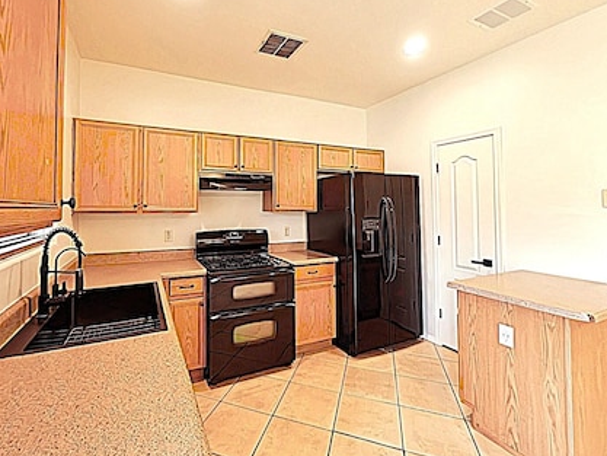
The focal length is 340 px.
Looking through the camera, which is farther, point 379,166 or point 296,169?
point 379,166

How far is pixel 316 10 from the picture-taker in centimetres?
233

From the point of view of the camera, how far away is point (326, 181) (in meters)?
3.64

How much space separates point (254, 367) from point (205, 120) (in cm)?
244

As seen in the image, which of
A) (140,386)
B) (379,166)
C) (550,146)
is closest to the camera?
(140,386)

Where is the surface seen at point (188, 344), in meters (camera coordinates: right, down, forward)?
(-0.94, 0.93, 2.60)

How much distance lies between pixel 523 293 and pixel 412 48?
2.11 meters

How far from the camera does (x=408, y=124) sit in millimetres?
3895

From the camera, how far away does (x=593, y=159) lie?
2.54 metres

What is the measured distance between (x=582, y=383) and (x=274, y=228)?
2.71m

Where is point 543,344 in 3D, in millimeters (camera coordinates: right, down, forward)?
(1243, 614, 1929)

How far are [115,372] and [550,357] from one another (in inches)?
81.7

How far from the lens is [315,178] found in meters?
3.64

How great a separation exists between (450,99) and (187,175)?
2644 millimetres

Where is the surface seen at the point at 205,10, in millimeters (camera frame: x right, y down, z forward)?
(-690, -1500, 2252)

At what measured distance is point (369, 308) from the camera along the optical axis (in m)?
3.36

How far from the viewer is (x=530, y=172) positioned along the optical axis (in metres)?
2.88

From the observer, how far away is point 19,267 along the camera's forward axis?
1.42m

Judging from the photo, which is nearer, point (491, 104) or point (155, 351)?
point (155, 351)

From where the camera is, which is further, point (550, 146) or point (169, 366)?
point (550, 146)

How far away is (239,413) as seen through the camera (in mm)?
2317

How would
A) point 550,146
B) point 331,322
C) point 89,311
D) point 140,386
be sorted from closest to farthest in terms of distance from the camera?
point 140,386 < point 89,311 < point 550,146 < point 331,322

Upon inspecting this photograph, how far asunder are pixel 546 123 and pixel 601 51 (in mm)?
504
